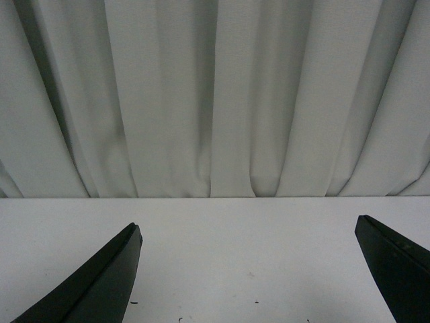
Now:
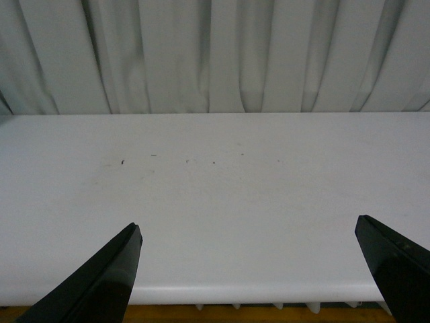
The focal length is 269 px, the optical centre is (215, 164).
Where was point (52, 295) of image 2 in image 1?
on the gripper
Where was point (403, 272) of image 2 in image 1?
on the gripper
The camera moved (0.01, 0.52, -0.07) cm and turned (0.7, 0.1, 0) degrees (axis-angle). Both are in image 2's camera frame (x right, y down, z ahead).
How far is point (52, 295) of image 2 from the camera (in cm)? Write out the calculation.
In image 1: it moves with the camera, so can't triangulate
Depth ≈ 6.7 cm
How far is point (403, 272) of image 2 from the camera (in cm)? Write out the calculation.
In image 1: it moves with the camera, so can't triangulate
Depth ≈ 7.6 cm
